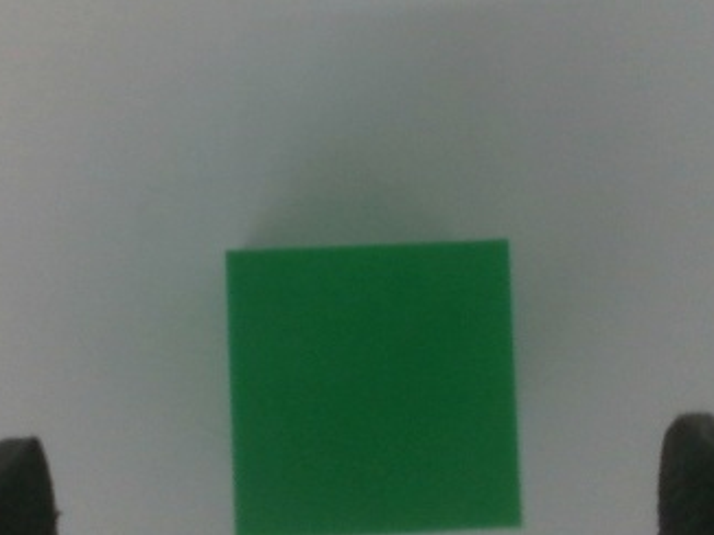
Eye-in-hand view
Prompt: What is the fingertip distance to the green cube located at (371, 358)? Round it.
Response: 0.05 meters.

